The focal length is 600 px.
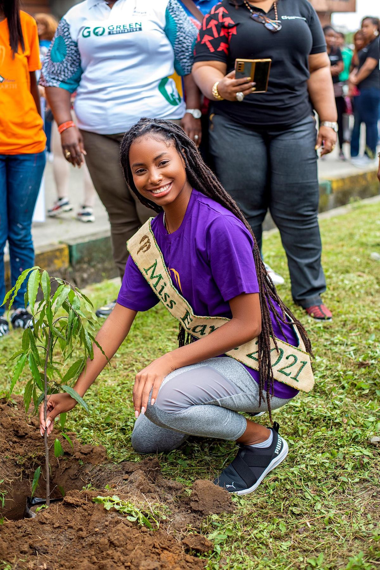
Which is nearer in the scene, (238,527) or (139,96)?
(238,527)

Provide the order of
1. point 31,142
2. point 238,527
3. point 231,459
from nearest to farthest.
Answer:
point 238,527
point 231,459
point 31,142

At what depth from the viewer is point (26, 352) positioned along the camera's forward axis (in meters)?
1.98

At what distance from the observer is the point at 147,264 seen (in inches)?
88.5

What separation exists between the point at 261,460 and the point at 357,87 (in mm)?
7326

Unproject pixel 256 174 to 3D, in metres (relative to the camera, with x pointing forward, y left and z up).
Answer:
(3.38, -0.38, 0.62)

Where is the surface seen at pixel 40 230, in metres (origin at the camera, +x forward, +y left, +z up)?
(5.29, 1.32, 0.48)

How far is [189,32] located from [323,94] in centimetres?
84

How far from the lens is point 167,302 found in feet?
7.35

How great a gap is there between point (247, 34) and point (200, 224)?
5.05 ft

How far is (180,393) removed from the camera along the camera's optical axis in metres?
2.08

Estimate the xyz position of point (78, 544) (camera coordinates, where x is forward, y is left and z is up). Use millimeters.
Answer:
(1861, 346, -807)

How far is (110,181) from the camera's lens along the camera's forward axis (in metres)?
3.49

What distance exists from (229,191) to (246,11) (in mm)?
953

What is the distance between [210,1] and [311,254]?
5.78 ft

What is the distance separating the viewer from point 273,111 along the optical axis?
3289 mm

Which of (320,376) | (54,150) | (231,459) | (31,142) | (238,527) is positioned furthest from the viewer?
(54,150)

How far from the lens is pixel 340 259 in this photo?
4.71 meters

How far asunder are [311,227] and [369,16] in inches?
234

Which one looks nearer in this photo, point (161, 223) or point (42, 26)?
point (161, 223)

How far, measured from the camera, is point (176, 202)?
2.16 m

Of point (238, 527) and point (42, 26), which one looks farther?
point (42, 26)

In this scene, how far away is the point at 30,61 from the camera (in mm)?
3527
